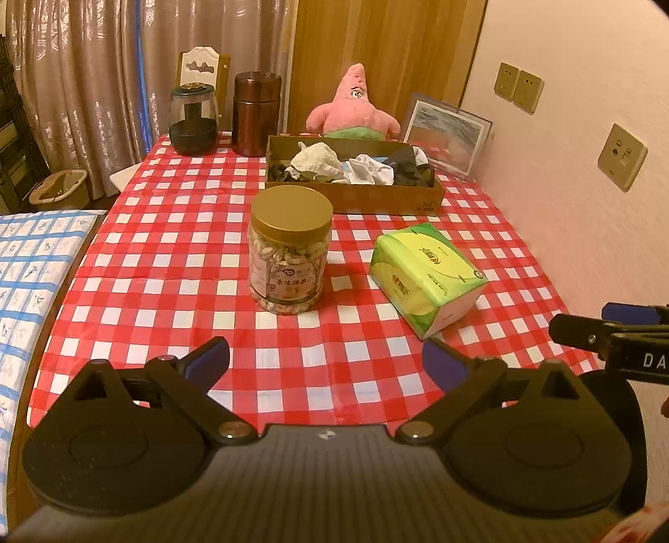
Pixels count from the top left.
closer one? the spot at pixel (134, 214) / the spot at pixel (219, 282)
The spot at pixel (219, 282), by the look of it.
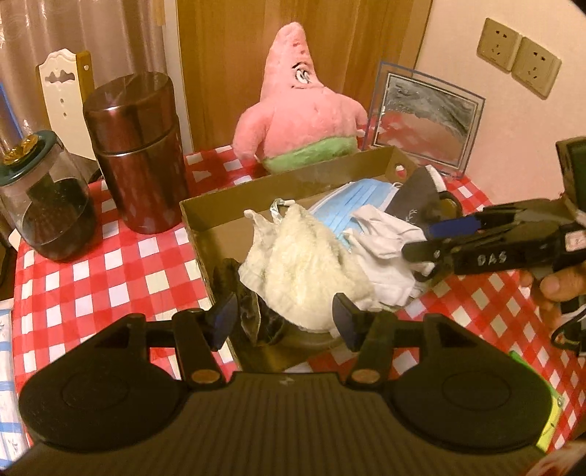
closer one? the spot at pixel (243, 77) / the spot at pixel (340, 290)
The spot at pixel (340, 290), by the look of it.
